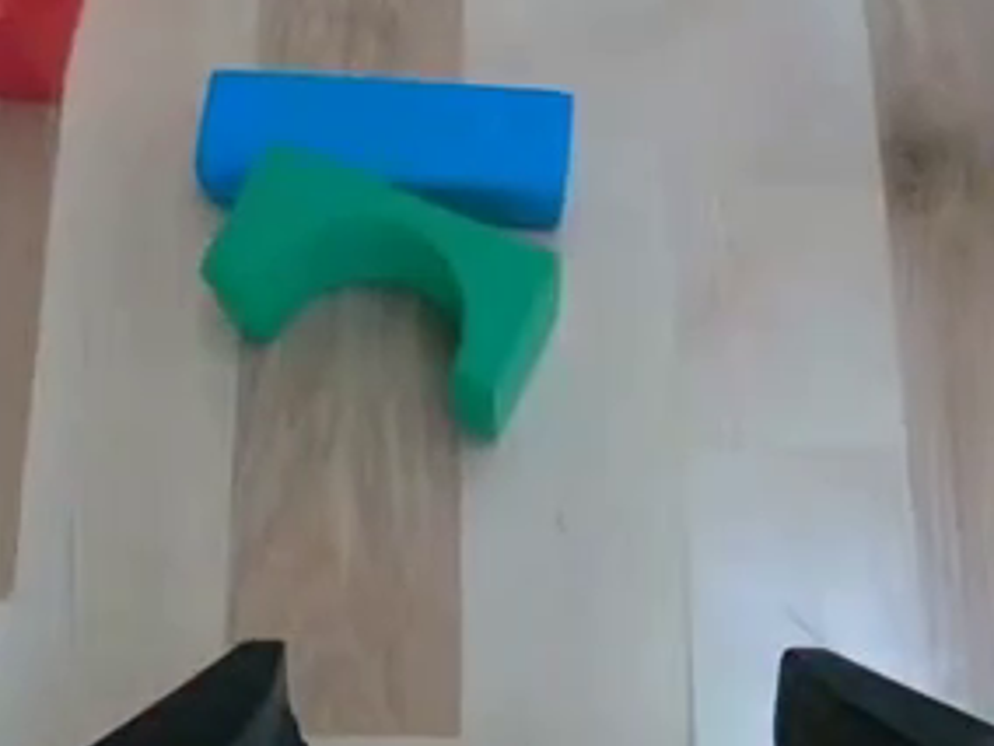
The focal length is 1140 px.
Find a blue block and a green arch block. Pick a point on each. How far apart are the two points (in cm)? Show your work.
Blue block: pixel (386, 141), depth ≈ 22.8 cm
Green arch block: pixel (372, 253), depth ≈ 22.3 cm
Gap across the image ≈ 2.4 cm
Depth gap = 22.8 - 22.3 = 0.5 cm
Straight-line distance = sqrt(gap across the image^2 + depth gap^2) = sqrt(2.4^2 + 0.5^2) = 2.5 cm
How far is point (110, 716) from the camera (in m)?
0.219
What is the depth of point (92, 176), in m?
0.249
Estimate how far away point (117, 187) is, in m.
0.247
